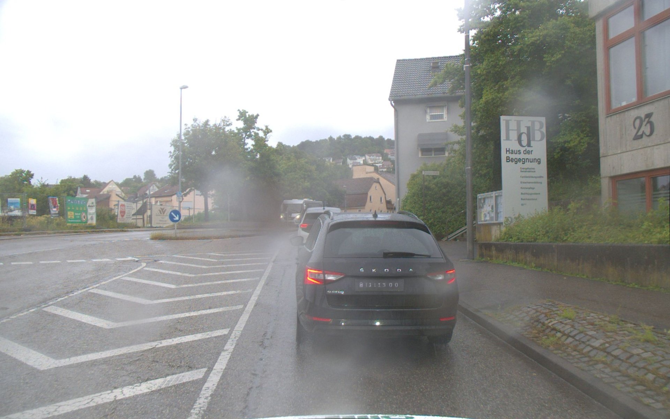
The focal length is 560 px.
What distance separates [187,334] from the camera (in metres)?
6.91

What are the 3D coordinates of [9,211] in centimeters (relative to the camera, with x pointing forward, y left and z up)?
(3209, 1887, -31)

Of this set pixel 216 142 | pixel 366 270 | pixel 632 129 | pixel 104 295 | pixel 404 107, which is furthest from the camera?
pixel 216 142

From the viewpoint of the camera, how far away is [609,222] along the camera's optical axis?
1245cm

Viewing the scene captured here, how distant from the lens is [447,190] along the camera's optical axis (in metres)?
24.9

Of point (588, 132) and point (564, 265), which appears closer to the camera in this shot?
point (564, 265)

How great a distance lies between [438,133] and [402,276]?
2854 centimetres

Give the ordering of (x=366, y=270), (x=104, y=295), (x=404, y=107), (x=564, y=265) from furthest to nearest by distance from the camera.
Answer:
(x=404, y=107) → (x=564, y=265) → (x=104, y=295) → (x=366, y=270)

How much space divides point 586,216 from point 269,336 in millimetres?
10898

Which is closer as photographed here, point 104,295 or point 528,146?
point 104,295

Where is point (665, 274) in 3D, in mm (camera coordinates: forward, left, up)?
(9095, -5248, -1050)

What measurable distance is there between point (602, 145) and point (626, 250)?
5.19 m

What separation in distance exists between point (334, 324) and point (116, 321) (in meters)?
3.93

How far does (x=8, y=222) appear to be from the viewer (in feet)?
101

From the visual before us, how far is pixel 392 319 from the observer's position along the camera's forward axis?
5.18 meters

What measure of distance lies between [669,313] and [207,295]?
23.1ft

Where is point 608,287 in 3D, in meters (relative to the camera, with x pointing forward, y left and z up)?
(9.41, -4.47, -1.29)

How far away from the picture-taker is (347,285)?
521 centimetres

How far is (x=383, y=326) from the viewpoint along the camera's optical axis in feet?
16.9

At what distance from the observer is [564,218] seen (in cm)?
1288

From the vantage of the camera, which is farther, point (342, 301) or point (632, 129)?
point (632, 129)

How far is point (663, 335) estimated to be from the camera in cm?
558

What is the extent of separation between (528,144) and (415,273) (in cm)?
1154
